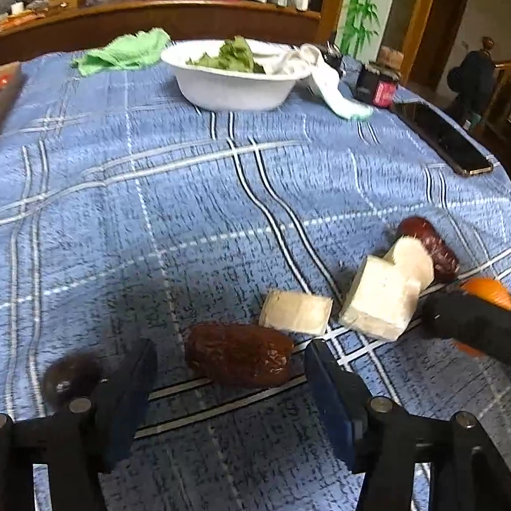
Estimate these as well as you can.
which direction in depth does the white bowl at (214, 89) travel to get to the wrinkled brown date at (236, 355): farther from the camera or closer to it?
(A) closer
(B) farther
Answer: A
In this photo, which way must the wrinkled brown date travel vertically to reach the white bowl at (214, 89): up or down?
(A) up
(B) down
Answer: A
